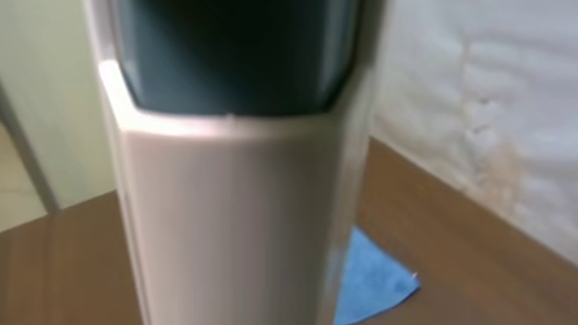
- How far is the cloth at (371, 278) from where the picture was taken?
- 60.1 cm
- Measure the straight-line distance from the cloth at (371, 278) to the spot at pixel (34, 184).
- 129.3 cm
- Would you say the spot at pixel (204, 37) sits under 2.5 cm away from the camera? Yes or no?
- no
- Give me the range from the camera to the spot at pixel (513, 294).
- 56.6 cm
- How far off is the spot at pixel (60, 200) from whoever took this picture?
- 154.7 cm
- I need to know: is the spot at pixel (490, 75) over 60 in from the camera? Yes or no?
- no
